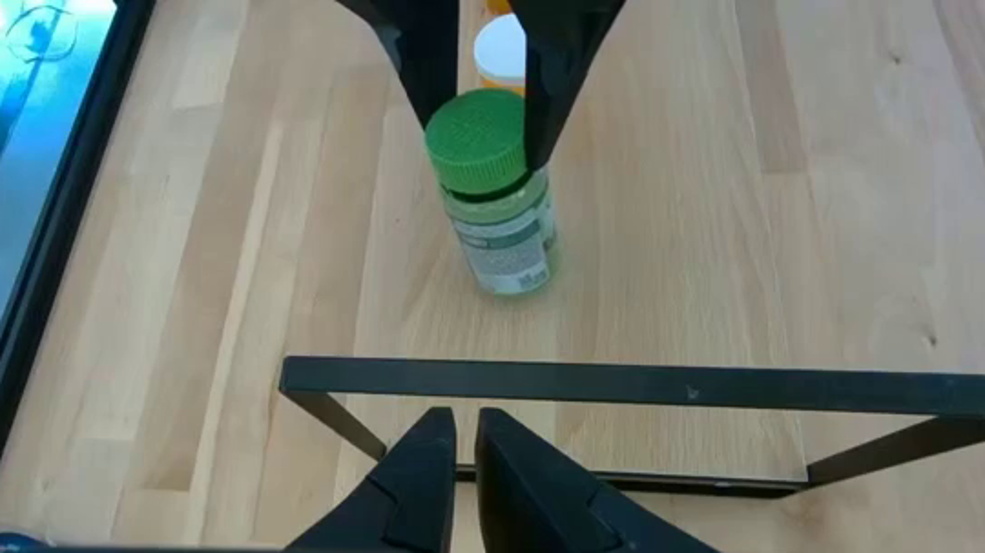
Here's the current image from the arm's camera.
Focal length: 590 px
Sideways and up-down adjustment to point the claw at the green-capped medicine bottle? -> Just 2.5 cm to the right and 2.3 cm up.
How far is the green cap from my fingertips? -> Distance is 16.3 cm.
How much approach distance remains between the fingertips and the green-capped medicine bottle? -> Something like 15.2 cm.
